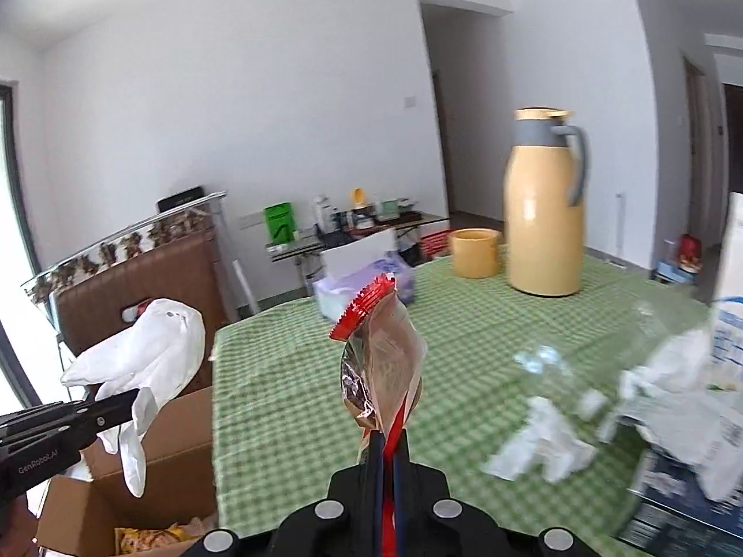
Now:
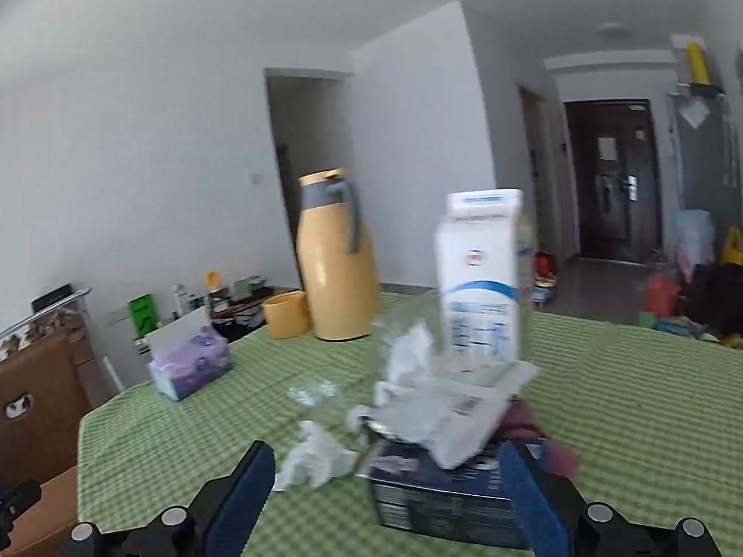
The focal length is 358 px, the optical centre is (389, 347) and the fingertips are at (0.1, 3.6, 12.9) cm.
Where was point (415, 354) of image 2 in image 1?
[684, 358]
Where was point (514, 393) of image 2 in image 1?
out of view
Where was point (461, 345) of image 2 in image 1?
[717, 358]
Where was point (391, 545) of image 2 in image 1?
out of view
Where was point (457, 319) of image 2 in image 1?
[722, 330]
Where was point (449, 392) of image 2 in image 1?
[715, 412]
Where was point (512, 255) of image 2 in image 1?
out of view
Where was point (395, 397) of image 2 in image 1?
[648, 398]
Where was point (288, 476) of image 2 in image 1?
[521, 464]
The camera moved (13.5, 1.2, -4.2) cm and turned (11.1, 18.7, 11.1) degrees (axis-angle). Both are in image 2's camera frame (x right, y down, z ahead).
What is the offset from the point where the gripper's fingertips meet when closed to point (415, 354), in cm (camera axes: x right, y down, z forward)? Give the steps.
Match in image 1: (684, 358)
Lens distortion: too large to triangulate
Estimated depth ≈ 31.7 cm
Right of the camera = (x - centre x) * depth / focal length = (415 - 389) * 31.7 / 358 = 2.3 cm
Down from the camera = (y - centre y) * depth / focal length = (354 - 347) * 31.7 / 358 = 0.6 cm
Offset = (right, down, depth) - fingertips = (2.3, 0.6, 31.7) - (0.1, 3.6, 12.9) = (2.2, -3.0, 18.8) cm
Would the fingertips close on that exact spot? no
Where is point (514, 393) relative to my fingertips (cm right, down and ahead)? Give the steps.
Match in image 1: out of view, so can't triangulate
Estimated depth ≈ 25.8 cm
Right of the camera ≈ 9.4 cm
Down from the camera ≈ 3.5 cm
Offset = (right, down, depth) - fingertips = (9.4, 3.5, 25.8) - (0.1, 3.6, 12.9) = (9.3, -0.1, 12.9) cm
Would the fingertips close on that exact spot? no
